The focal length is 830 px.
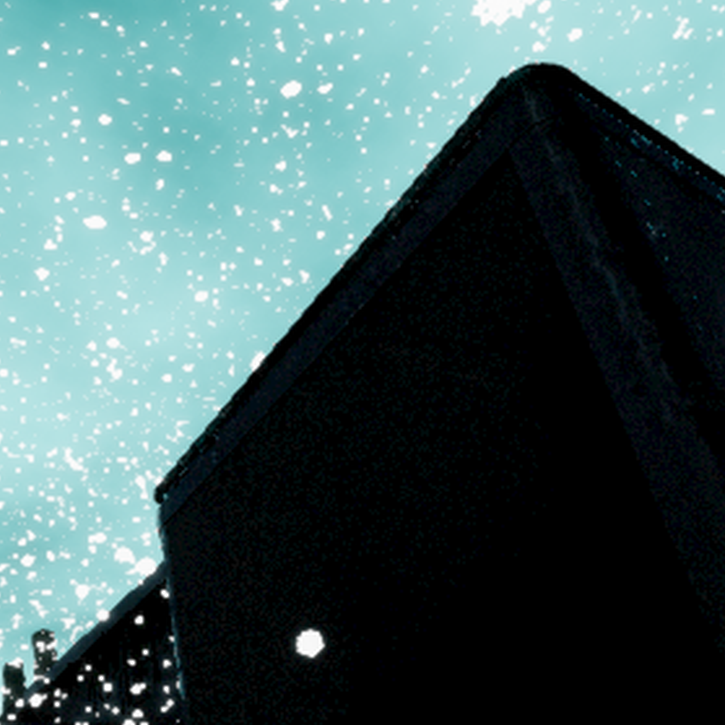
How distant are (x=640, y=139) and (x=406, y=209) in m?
0.75

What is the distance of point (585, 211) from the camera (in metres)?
2.41

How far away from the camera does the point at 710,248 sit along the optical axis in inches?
108

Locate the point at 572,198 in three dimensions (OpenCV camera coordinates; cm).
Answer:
(56, -41, 244)

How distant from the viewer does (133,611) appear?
3186 centimetres

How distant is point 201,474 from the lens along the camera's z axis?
12.3ft

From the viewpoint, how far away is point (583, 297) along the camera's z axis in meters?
2.30

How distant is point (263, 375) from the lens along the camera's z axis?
3.57m

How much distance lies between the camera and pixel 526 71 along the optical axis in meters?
2.75

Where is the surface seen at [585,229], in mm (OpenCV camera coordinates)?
(581, -324, 2375)

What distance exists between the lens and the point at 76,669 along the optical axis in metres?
35.5

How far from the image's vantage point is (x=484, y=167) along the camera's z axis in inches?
107

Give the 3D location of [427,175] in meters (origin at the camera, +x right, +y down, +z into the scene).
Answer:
(0.20, -0.58, 2.96)
